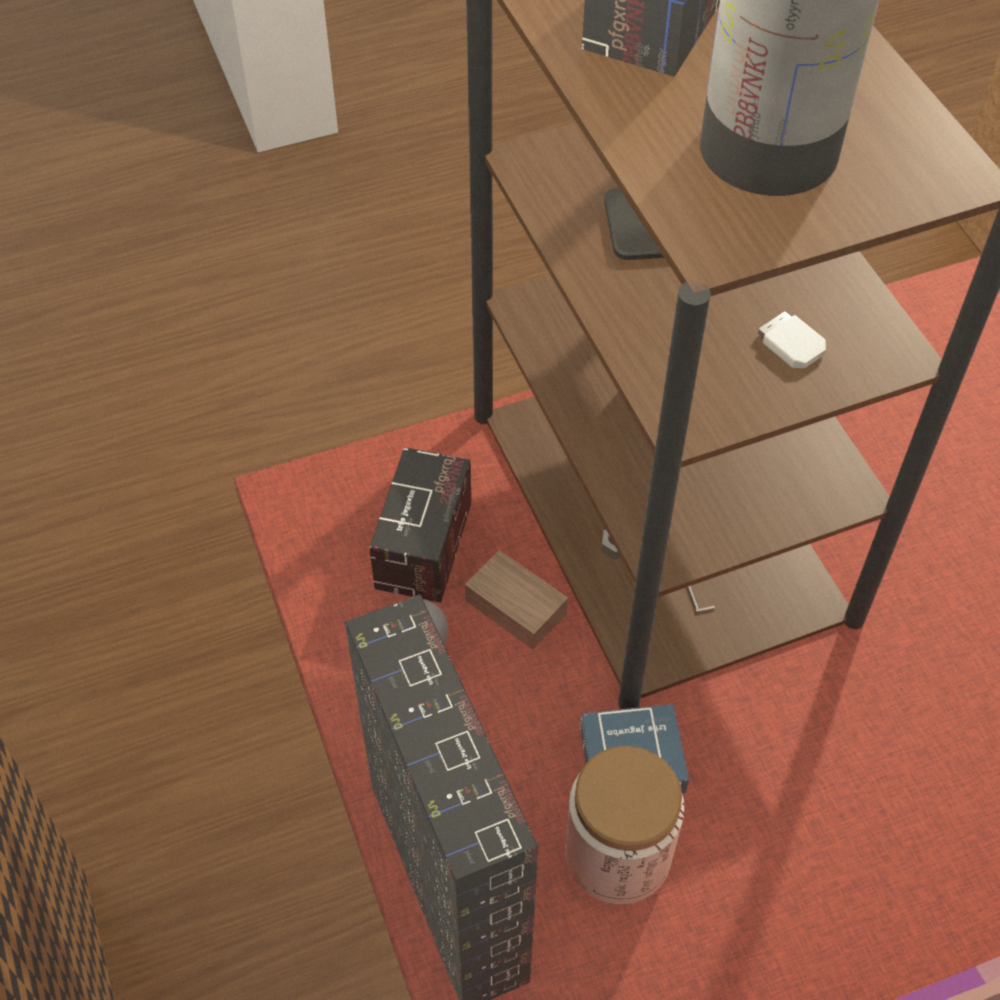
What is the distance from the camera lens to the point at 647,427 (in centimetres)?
100.4

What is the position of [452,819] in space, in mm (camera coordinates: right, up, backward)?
(-30, -201, -913)

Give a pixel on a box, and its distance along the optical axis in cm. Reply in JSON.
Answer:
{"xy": [445, 800], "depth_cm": 92.1}

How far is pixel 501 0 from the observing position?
1010mm

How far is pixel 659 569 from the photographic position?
42.37 inches

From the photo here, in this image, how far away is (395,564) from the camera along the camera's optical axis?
1.288 meters

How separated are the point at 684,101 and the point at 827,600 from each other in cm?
54.1

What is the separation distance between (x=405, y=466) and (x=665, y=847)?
16.97 inches

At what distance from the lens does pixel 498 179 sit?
1.150 meters

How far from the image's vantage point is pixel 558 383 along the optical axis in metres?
1.246

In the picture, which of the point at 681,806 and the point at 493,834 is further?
the point at 681,806

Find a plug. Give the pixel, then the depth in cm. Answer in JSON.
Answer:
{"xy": [793, 340], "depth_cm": 103.8}

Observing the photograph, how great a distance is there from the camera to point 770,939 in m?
1.146

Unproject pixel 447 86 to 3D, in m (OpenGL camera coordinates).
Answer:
(-0.106, 0.834, -2.933)

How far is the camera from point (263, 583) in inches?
88.51

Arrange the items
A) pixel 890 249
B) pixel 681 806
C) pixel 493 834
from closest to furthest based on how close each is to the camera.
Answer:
pixel 493 834
pixel 681 806
pixel 890 249

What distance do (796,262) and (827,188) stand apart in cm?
6.8

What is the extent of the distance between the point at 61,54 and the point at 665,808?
8.034 feet
